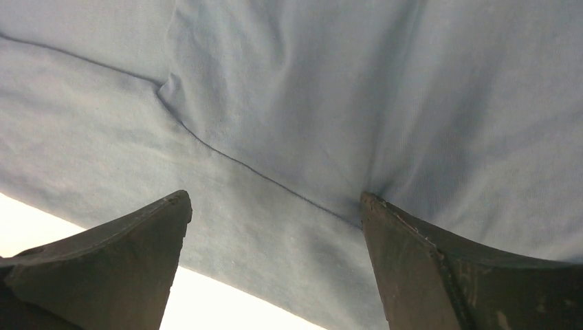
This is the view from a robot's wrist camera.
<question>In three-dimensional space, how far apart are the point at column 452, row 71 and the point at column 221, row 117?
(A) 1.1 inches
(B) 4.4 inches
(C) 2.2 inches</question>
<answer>B</answer>
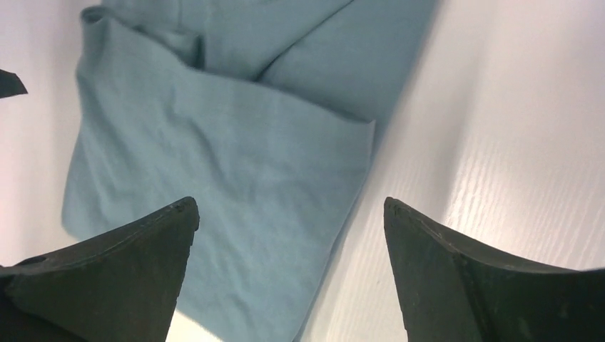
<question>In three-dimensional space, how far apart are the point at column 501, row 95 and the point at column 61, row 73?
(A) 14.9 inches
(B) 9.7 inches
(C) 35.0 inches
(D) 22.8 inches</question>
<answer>A</answer>
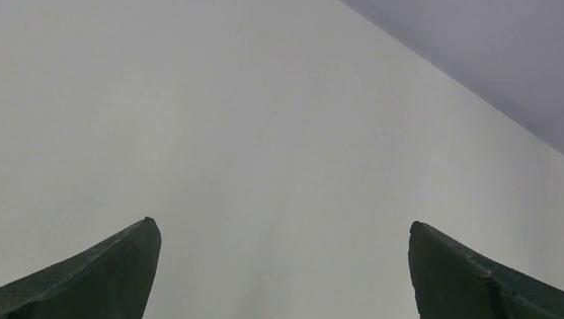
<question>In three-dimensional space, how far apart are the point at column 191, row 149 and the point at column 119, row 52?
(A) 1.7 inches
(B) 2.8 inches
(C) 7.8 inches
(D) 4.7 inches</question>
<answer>D</answer>
